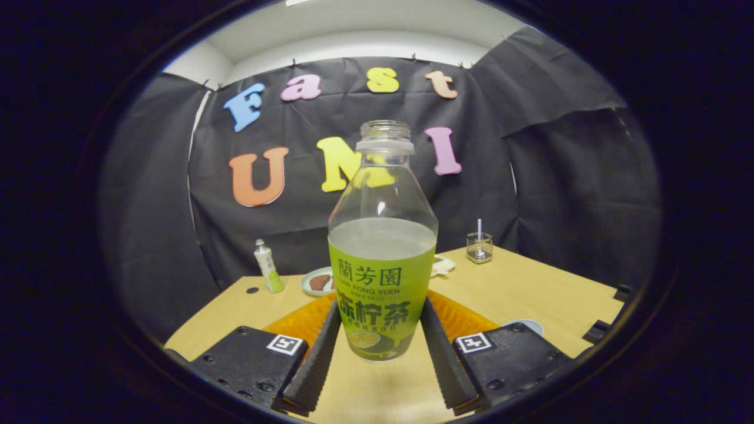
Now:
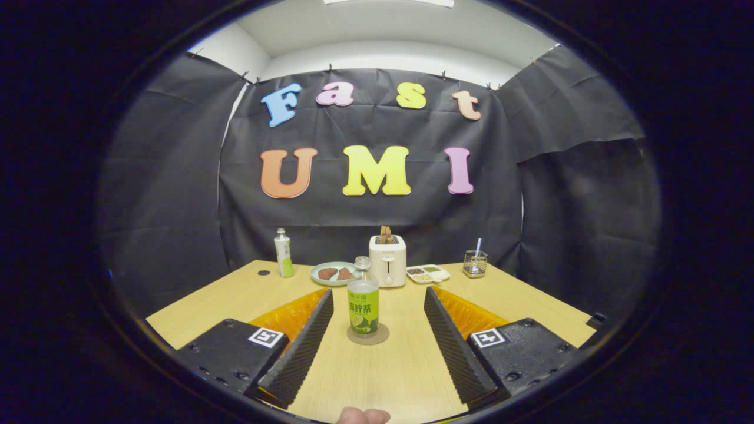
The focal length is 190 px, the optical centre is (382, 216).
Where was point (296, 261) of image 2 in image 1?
[284, 273]
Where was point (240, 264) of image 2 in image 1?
[229, 283]
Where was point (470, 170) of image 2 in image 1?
[455, 149]
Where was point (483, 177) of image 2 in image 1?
[470, 155]
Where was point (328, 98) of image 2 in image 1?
[294, 93]
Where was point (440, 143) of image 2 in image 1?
[419, 124]
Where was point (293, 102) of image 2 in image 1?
[257, 103]
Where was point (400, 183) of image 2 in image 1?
[382, 171]
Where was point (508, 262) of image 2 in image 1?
[509, 240]
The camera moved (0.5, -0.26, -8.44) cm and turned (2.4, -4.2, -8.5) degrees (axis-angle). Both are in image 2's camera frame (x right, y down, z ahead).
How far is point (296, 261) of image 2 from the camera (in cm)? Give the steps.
Match in image 1: (284, 273)
Lens distortion: too large to triangulate
Estimated depth ≈ 84.5 cm
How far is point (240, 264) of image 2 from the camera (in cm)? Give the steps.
Match in image 1: (229, 283)
Lens distortion: too large to triangulate
Estimated depth ≈ 77.9 cm
